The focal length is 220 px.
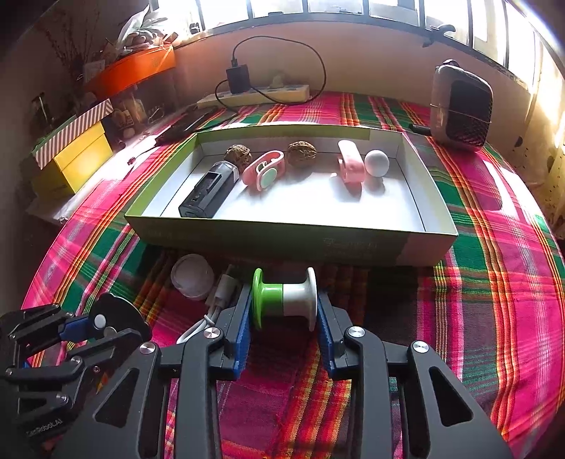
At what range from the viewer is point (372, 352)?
0.065 m

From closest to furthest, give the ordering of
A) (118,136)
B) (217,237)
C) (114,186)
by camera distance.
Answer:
(217,237)
(114,186)
(118,136)

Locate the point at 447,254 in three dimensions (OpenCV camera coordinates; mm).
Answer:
(130, 13, 133)

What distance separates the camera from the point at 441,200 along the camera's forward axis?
0.121m

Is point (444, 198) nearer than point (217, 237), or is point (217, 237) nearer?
point (217, 237)

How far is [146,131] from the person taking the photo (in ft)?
1.389

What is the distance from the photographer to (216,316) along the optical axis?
0.388 ft

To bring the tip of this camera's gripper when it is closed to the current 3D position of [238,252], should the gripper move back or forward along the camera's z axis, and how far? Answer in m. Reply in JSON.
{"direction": "forward", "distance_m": 0.019}

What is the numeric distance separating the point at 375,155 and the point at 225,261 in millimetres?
161

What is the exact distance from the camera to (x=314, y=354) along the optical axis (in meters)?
0.106

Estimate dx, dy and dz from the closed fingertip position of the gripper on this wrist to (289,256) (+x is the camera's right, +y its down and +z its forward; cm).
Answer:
(0.4, -2.4, 1.2)

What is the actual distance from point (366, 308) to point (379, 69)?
1.750 ft

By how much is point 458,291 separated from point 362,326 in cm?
8.0

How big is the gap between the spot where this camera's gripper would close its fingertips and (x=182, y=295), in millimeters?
70

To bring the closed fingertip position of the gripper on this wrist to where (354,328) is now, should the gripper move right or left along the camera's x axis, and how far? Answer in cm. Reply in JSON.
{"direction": "right", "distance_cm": 2.9}

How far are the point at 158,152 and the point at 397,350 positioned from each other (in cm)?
38.8

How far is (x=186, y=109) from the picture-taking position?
1.519 ft

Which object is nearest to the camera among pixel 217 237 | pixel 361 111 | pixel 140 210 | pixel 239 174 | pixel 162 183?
pixel 217 237

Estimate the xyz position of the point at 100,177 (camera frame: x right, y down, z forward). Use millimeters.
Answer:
(-347, -114, 300)

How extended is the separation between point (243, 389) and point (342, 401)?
0.053 m

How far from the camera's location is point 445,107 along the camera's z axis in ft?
0.647

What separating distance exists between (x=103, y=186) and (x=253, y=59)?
45.3 cm

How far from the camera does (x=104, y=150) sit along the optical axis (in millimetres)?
343

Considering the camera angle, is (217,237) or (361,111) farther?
(361,111)

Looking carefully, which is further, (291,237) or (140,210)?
(140,210)

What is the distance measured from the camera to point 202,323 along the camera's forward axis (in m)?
0.116

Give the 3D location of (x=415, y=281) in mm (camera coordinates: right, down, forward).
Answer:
(91, 30, 124)
